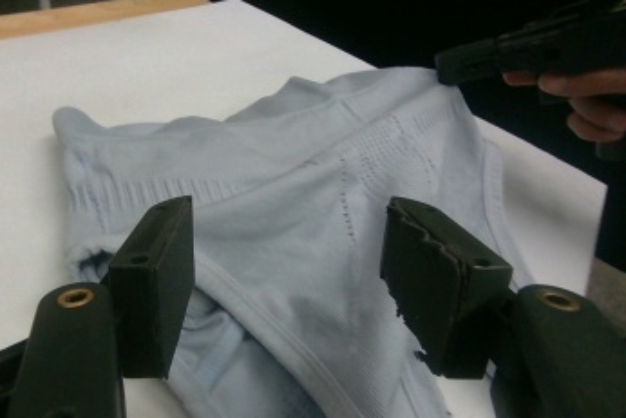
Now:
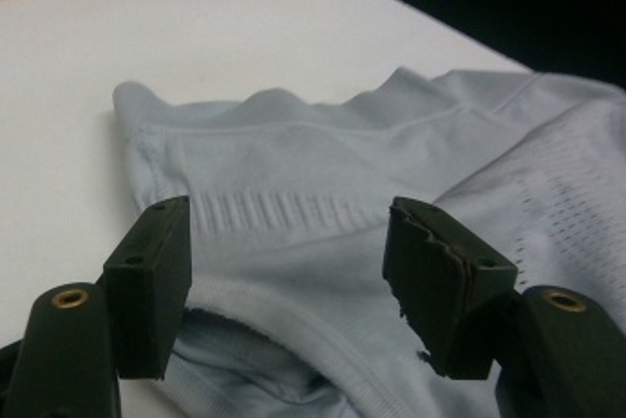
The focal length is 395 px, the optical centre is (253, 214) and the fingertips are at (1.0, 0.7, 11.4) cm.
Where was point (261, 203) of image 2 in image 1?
[166, 186]
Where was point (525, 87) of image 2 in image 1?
[387, 79]
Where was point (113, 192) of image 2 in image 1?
[53, 196]
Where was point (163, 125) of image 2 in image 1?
[93, 135]
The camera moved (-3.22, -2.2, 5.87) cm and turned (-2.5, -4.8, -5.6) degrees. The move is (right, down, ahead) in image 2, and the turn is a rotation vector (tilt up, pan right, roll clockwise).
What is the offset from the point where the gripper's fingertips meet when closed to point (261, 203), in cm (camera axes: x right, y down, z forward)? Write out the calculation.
Same point in image 1: (166, 186)
Lens distortion: small
Corrected for the turn = (166, 186) rotated by (2.5, 4.8, 5.6) degrees = (204, 162)
Parallax in x = 204 − 261 = -57 px
Pixels from centre = 204 − 253 = -49 px
Depth = (focal length × move right − pixels from centre × move ahead) / parallax = (395 × (-3.22) − (-49) × 5.87) / (-57) = (-1271.9 − (-287.63)) / (-57) = -984.27 / (-57) = 17.3 cm
Right of the camera = (x − centre x) × depth / focal length = (261 − 253) × 17.3 / 395 = 0.4 cm
Down from the camera = (y − centre y) × depth / focal length = (203 − 214) × 17.3 / 395 = -0.5 cm
From the fingertips = (right, down, depth) − fingertips = (0.4, -0.5, 17.3) − (1.0, 0.7, 11.4) = (-0.6, -1.2, 5.9) cm
Is that point where the fingertips would close? no
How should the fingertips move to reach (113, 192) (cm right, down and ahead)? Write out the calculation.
Same point in image 1: (53, 196)
Lens distortion: small
Corrected for the turn = (53, 196) rotated by (2.5, 4.8, 5.6) degrees = (96, 162)
Parallax in y = 162 − 192 = -30 px
Pixels from centre = 162 − 214 = -52 px
Depth = (focal length × move down − pixels from centre × move ahead) / parallax = (395 × (-2.2) − (-52) × 5.87) / (-30) = (-869 − (-305.24)) / (-30) = -563.76 / (-30) = 18.8 cm
Right of the camera = (x − centre x) × depth / focal length = (113 − 253) × 18.8 / 395 = -6.7 cm
Down from the camera = (y − centre y) × depth / focal length = (192 − 214) × 18.8 / 395 = -1.0 cm
From the fingertips = (right, down, depth) − fingertips = (-6.7, -1.0, 18.8) − (1.0, 0.7, 11.4) = (-7.7, -1.7, 7.4) cm
Is that point where the fingertips would close? no
